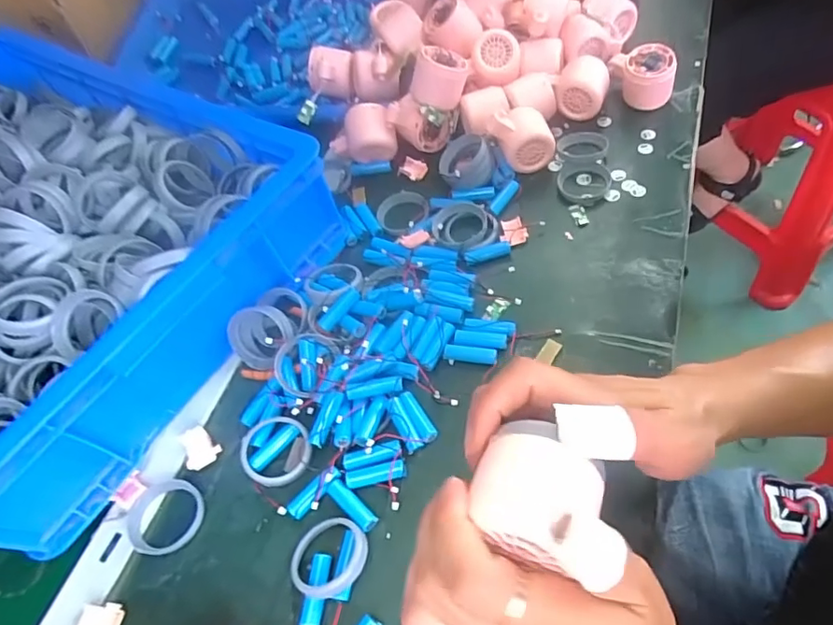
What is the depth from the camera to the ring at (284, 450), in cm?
46.5
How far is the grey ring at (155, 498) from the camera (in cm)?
45.0
